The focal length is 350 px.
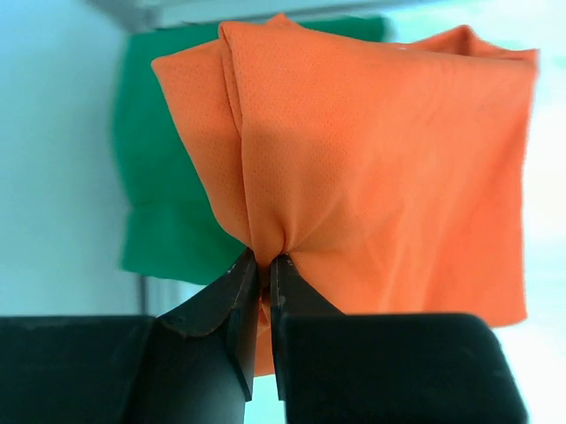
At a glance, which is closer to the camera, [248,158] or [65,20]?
[248,158]

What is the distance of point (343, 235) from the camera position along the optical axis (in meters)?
0.14

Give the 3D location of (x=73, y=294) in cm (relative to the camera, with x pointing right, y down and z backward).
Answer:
(-19.0, 7.3, -32.1)

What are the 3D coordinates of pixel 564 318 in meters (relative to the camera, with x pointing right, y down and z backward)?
(0.213, 0.075, -0.252)

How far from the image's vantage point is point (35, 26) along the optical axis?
282 mm

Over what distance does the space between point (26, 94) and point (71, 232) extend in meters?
0.12

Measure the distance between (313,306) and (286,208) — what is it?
0.159 ft

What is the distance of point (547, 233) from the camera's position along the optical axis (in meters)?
0.25

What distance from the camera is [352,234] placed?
0.15 m

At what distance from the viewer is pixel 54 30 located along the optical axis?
296 millimetres

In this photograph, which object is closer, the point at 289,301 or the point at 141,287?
the point at 289,301

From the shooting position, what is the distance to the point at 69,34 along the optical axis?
0.31 m

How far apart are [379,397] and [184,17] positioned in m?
0.37

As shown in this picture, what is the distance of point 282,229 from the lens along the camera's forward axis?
0.416 ft

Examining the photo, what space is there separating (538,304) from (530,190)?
0.09 m

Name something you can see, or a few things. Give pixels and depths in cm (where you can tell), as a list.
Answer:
- orange shirt [380,169]
- green shirt [164,169]: 30.3 cm

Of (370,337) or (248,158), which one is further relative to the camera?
(248,158)

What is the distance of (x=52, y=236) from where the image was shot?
0.30m
